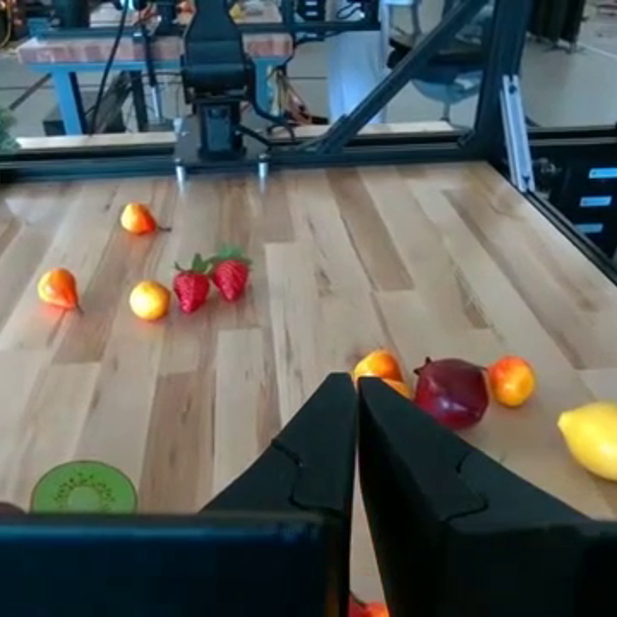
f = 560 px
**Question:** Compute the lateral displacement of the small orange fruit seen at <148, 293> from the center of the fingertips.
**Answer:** 138 millimeters to the left

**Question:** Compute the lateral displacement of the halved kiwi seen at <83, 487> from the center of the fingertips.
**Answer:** 125 millimeters to the left

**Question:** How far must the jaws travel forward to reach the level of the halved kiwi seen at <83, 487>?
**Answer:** 144 millimeters

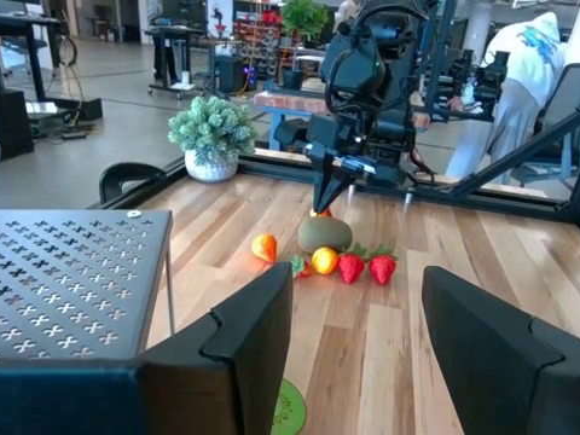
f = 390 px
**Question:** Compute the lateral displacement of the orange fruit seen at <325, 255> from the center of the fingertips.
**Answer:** 9 millimeters to the left

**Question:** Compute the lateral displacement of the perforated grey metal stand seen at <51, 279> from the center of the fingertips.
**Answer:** 156 millimeters to the left

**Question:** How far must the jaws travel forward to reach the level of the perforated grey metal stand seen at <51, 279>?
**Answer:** 86 millimeters

